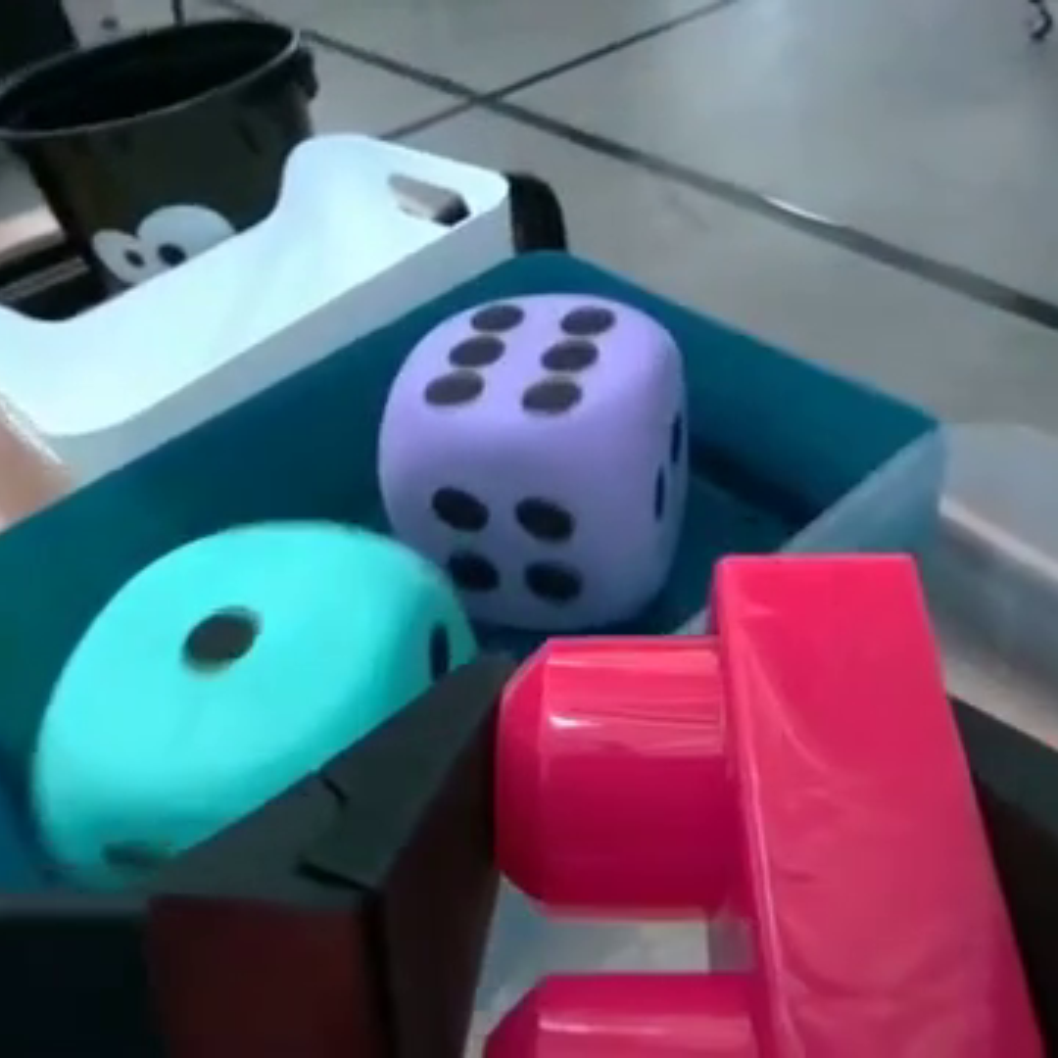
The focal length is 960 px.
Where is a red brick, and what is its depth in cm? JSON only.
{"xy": [833, 794], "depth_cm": 7.4}
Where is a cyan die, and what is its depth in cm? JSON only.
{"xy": [242, 692], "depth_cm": 19.9}
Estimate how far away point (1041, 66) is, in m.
2.662
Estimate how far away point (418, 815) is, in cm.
6.9
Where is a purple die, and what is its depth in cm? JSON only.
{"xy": [533, 427], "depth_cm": 25.3}
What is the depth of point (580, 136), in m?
2.753
